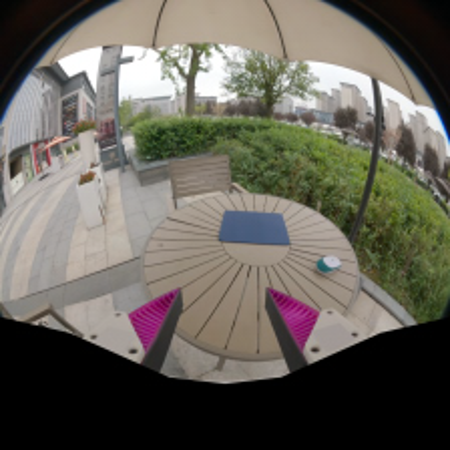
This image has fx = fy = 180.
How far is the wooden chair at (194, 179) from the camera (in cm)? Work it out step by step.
Actual span ≈ 44.2 cm
Opposite edges: (174, 184), (229, 171)
Apparent span = √((229 - 174)² + (184 - 171)²) = 57 px
Distance = focal length · actual span / apparent span = 180 · 44.2 / 57 = 139.6 cm
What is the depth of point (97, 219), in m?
1.93
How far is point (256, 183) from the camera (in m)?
2.61
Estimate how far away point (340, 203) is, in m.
1.50
